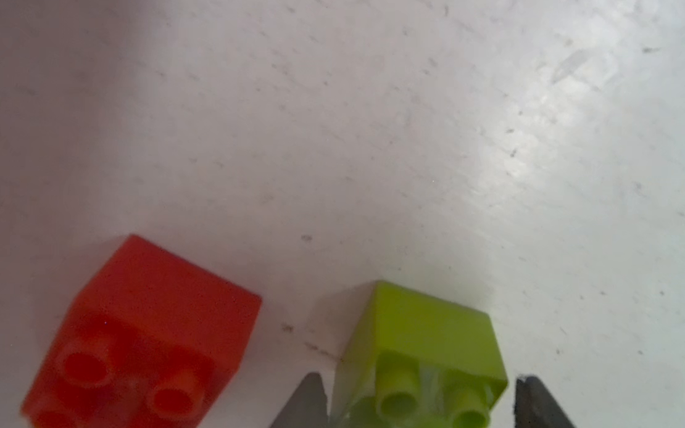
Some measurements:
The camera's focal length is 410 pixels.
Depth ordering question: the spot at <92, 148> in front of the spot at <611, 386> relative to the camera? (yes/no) Yes
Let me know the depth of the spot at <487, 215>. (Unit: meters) 0.090 m
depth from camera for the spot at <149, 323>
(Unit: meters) 0.089 m
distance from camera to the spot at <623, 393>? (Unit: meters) 0.116 m
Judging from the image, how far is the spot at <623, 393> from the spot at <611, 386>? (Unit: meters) 0.005 m
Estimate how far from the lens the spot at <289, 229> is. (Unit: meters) 0.096 m
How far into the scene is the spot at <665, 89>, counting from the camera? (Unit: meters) 0.073 m
